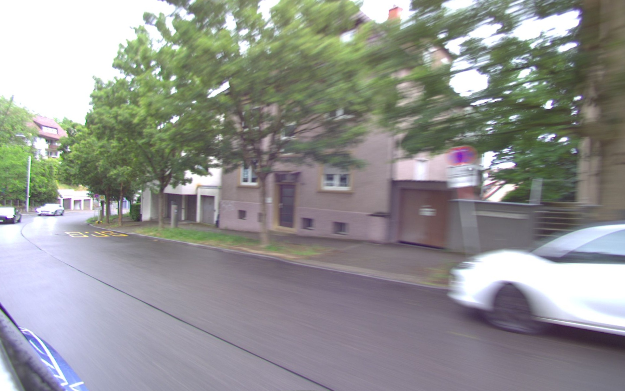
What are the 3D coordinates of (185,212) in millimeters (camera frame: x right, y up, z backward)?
(-10486, -1535, -27798)

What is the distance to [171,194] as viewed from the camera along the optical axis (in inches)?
1049

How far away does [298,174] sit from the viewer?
15.7 meters

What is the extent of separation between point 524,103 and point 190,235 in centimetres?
1357

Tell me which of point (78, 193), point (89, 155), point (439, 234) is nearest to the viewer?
point (439, 234)

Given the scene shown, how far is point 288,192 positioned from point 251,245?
6.04 meters

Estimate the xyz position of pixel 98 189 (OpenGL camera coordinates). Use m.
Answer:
(-20.45, 0.45, -31.72)

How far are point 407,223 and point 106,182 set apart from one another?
25813 millimetres

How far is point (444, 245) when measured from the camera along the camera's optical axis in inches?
455

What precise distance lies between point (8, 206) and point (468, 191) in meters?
64.0

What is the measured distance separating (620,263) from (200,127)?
39.9 ft

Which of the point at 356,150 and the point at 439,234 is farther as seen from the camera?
the point at 356,150

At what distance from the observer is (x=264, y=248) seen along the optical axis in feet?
37.8

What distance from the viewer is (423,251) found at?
34.8ft

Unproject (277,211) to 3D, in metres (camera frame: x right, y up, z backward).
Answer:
(-1.56, -0.87, -16.74)

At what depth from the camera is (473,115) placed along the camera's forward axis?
328 inches

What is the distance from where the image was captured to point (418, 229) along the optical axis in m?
12.2

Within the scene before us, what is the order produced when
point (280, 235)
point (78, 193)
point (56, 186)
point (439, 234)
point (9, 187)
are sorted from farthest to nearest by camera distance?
point (78, 193) → point (56, 186) → point (9, 187) → point (280, 235) → point (439, 234)

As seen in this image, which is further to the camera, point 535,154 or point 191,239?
point 535,154

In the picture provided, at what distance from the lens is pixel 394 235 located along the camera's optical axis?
12619 millimetres

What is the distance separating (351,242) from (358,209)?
4.89 ft

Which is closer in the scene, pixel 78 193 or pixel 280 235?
pixel 280 235

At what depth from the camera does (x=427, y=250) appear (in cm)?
1100
